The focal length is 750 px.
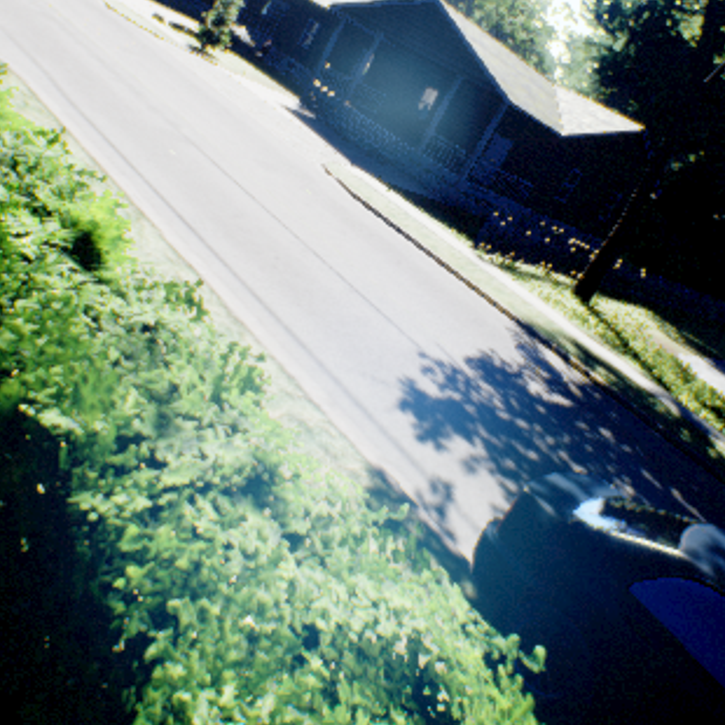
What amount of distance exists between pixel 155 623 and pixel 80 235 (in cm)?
256

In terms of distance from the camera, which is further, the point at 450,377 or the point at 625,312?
the point at 625,312

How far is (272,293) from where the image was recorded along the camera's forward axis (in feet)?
34.2

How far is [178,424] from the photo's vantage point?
3395 mm

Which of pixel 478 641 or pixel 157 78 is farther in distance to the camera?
pixel 157 78

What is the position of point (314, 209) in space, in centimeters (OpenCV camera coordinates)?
(-104, -339, 1600)

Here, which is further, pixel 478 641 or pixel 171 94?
pixel 171 94

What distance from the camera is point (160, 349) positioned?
395cm

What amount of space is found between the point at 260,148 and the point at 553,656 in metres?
15.5

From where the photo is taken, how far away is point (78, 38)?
19157 mm

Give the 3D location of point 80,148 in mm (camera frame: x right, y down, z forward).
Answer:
(-4297, -3301, 11173)

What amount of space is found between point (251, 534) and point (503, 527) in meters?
3.50

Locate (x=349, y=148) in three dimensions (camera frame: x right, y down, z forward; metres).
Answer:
(-0.49, -8.28, 27.73)

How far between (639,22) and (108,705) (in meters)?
52.7

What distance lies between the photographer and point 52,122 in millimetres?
11545

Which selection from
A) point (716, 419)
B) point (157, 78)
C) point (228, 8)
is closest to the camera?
point (716, 419)

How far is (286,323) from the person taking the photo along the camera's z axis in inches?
384

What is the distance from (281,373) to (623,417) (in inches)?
329

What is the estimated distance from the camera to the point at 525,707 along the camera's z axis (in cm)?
283

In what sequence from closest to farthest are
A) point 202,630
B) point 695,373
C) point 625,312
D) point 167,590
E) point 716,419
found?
point 202,630, point 167,590, point 716,419, point 695,373, point 625,312

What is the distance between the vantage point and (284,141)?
843 inches

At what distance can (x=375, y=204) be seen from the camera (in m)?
19.6

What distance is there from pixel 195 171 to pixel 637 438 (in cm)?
934
